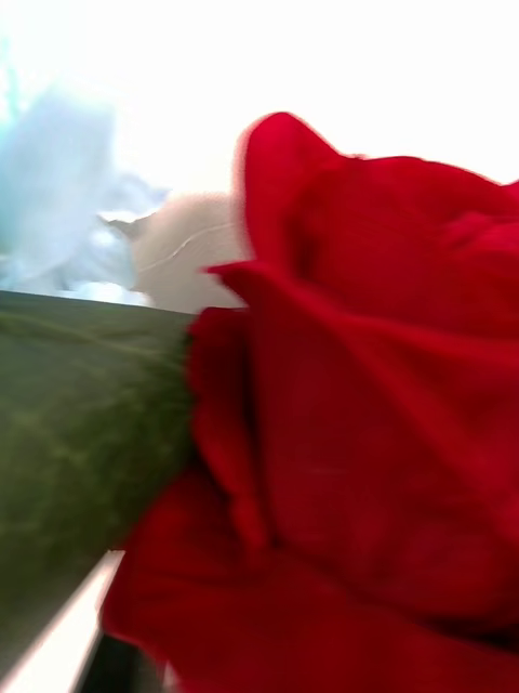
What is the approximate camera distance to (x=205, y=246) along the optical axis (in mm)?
88

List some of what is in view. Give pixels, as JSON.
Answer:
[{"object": "red bloom", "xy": [357, 412]}, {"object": "dark green leaf", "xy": [87, 433]}]

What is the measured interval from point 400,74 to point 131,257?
65 millimetres

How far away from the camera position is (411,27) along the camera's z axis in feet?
0.263

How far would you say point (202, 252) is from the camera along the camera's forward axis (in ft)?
0.290

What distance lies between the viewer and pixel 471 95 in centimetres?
8.4

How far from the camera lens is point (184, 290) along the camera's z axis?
0.091 metres

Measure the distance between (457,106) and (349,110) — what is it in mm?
22

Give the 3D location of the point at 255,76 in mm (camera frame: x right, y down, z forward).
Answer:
(0, -52, 81)

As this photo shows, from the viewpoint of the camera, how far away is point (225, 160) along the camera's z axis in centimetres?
8.4

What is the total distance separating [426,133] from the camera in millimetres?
86

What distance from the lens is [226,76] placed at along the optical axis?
80 millimetres

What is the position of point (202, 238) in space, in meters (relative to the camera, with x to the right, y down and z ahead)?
(-0.011, -0.022, 0.087)

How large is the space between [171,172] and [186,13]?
0.028m

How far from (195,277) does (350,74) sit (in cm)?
5.0
